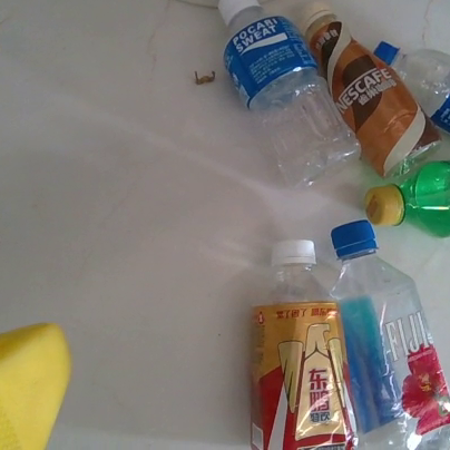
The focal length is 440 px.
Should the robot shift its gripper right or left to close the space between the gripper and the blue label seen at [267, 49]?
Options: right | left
left
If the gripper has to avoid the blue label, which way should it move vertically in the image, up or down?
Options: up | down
down
